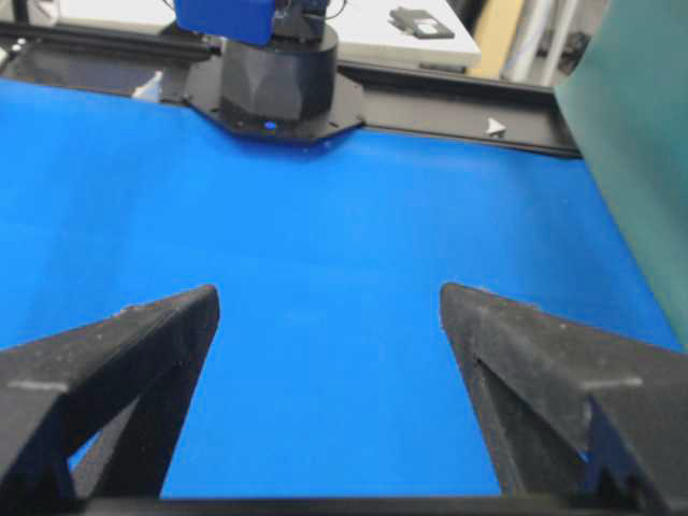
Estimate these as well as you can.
Pick the farther one: the spot at (x=636, y=496) or the spot at (x=595, y=77).
The spot at (x=595, y=77)

How much greater is the camera distance to the spot at (x=303, y=56) than to the spot at (x=41, y=282)? A rough figure will do.
19cm

Tell me: the spot at (x=16, y=262) or the spot at (x=461, y=274), which is nearer the camera?
The spot at (x=16, y=262)

